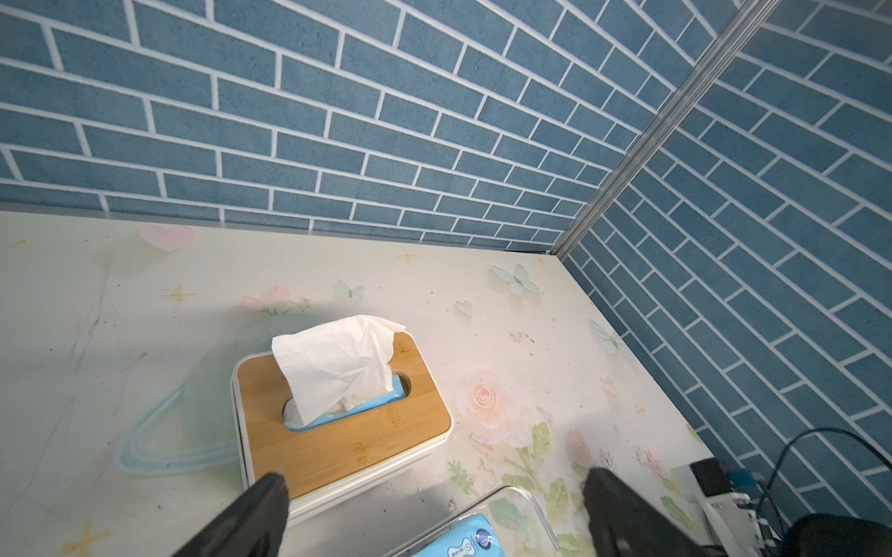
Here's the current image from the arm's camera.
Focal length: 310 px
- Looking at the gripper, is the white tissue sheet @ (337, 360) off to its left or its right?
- Left!
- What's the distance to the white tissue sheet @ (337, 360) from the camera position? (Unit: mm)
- Approximately 225 mm.
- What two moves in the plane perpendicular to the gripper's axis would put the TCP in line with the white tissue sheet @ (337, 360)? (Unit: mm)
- Left 70 mm, then down 51 mm.
